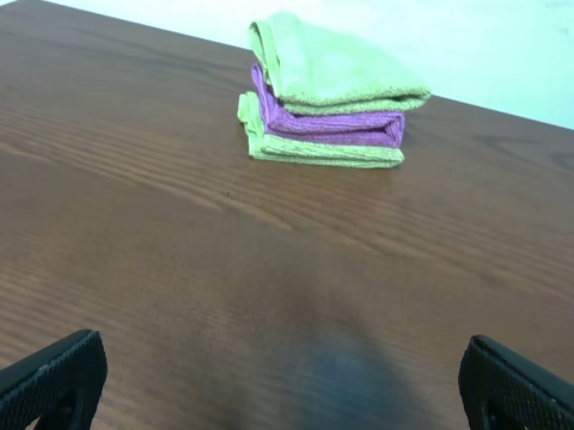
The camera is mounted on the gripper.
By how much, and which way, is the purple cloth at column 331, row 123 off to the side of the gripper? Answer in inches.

Right by 1.9 in.

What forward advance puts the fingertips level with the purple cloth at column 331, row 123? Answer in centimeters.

29.7 cm.

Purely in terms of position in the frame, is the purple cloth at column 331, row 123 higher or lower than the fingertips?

Higher.

